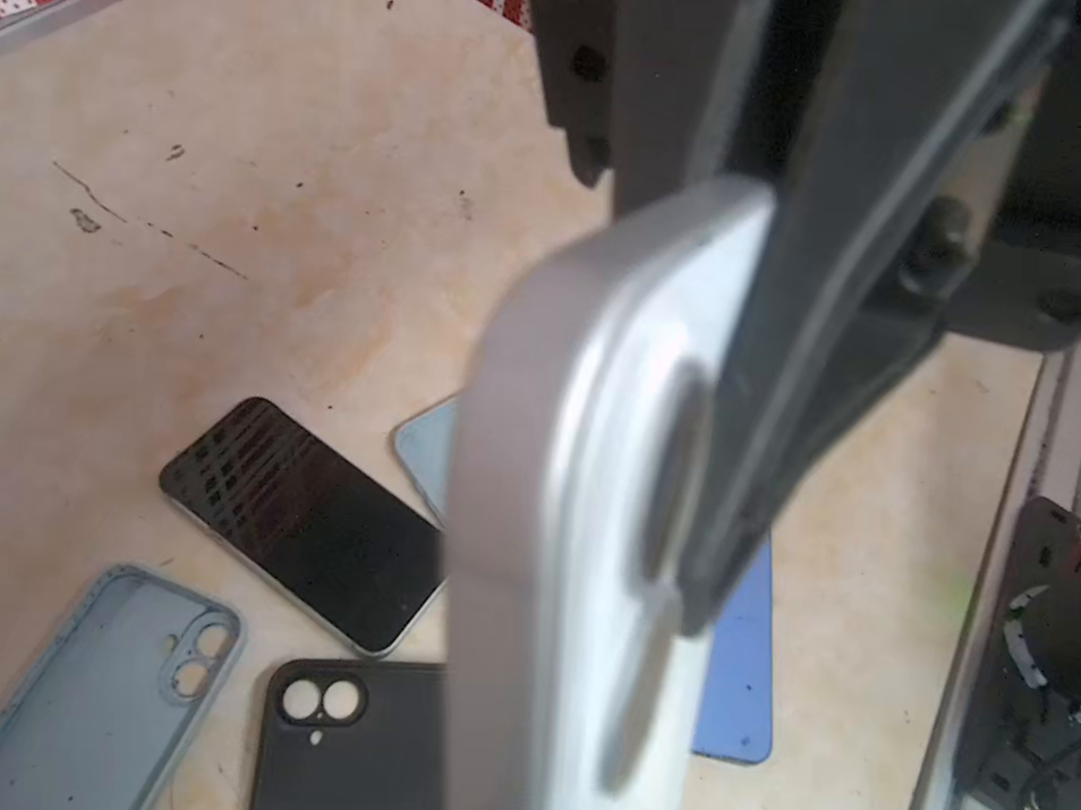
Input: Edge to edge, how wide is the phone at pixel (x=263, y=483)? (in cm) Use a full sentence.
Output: The phone at pixel (x=263, y=483) is roughly 7 cm across.
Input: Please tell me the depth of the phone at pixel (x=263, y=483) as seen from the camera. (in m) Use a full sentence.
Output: From where the picture was taken, the phone at pixel (x=263, y=483) is about 0.39 m away.
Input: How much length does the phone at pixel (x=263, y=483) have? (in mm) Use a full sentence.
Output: Lengthwise, the phone at pixel (x=263, y=483) comes in at around 144 mm.
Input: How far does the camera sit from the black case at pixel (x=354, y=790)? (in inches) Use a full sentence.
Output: The range from the camera to the black case at pixel (x=354, y=790) is 13 in.
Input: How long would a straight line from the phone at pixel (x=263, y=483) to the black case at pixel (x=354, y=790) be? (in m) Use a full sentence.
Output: Going straight from the phone at pixel (x=263, y=483) to the black case at pixel (x=354, y=790) covers 0.15 m.
